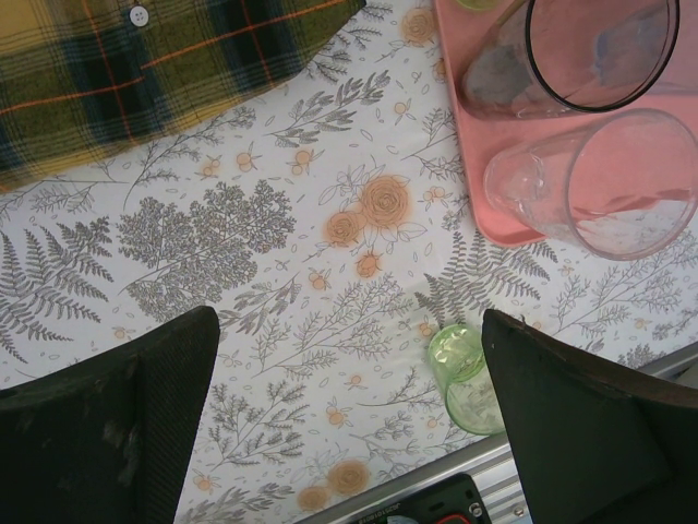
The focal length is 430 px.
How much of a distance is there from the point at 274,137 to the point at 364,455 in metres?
0.306

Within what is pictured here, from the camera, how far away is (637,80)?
23.0 centimetres

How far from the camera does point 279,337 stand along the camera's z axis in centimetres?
38.0

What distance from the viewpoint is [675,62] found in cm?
36.3

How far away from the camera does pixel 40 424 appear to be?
0.213ft

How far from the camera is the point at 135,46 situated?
0.298 m

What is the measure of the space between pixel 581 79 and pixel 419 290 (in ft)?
0.661

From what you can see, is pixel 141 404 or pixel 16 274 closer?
pixel 141 404

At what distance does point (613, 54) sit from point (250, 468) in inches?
17.04

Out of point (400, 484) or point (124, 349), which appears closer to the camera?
point (124, 349)

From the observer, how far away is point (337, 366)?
391 millimetres

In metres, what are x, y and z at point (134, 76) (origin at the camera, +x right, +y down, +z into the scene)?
(-0.151, -0.134, 0.304)

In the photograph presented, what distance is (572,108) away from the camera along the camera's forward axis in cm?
22.2

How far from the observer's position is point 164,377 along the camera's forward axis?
0.350 feet

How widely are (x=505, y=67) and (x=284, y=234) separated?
0.676 feet

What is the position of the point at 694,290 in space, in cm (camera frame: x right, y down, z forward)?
(34.1, 2.7, 41.3)

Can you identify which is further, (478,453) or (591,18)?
(478,453)

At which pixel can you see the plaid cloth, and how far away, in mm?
(131,76), 304 mm
